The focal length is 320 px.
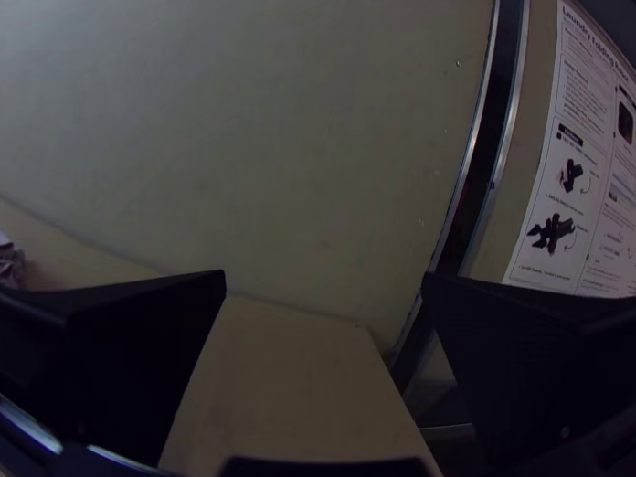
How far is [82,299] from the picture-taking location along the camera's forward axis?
5.0cm

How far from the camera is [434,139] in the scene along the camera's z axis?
1.923ft

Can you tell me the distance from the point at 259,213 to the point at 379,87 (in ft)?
1.104

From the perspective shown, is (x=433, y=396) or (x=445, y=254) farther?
(x=433, y=396)

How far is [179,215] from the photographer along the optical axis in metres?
0.567

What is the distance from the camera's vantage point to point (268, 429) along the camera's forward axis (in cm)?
30.3

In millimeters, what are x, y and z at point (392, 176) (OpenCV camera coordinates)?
(146, -119, 595)

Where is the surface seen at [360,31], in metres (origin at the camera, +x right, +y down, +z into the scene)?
(0.083, -0.405, 0.517)

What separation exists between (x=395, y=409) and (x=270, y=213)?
403 mm

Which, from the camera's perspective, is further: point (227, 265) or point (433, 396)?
point (433, 396)

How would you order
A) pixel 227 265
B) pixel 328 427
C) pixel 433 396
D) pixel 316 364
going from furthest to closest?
pixel 433 396
pixel 227 265
pixel 316 364
pixel 328 427

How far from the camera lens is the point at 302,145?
56.2cm

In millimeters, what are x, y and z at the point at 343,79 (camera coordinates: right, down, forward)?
(47, -299, 539)

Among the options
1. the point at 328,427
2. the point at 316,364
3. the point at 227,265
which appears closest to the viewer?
the point at 328,427

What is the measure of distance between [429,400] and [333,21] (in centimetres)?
94.1

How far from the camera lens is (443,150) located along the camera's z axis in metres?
0.594

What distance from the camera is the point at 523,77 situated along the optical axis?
555 mm

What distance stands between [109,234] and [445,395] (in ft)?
3.009

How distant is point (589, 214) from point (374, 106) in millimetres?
732

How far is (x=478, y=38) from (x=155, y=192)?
30.57 inches

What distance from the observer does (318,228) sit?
1.979 feet

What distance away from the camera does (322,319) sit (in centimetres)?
61.4

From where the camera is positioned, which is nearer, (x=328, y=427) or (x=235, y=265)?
(x=328, y=427)
